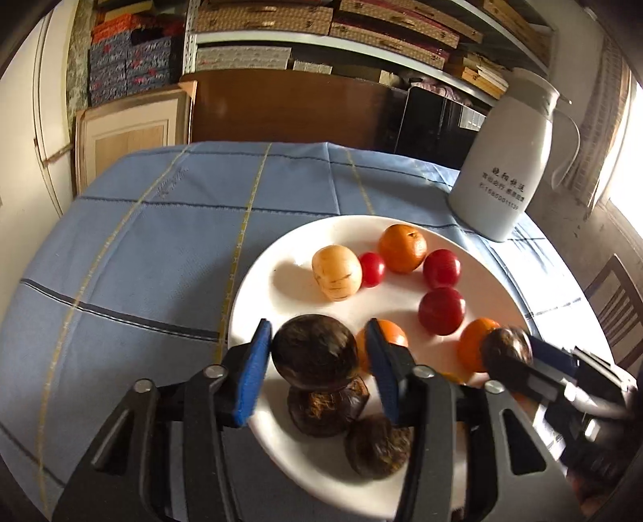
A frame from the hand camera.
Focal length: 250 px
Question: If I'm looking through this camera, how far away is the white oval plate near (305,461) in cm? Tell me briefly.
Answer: Around 9.5 cm.

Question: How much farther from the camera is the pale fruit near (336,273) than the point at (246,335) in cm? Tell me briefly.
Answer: Looks like 3.6 cm.

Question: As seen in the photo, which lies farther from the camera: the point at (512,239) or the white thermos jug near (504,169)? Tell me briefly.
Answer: My answer is the point at (512,239).

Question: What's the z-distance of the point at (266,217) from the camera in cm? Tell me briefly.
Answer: Looks like 27.4 cm.

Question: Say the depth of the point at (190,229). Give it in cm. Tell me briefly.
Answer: The point at (190,229) sits about 23.8 cm away.

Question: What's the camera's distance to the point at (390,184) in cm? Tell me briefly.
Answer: 39.4 cm, roughly.

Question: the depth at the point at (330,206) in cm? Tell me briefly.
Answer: I'd estimate 31.2 cm.

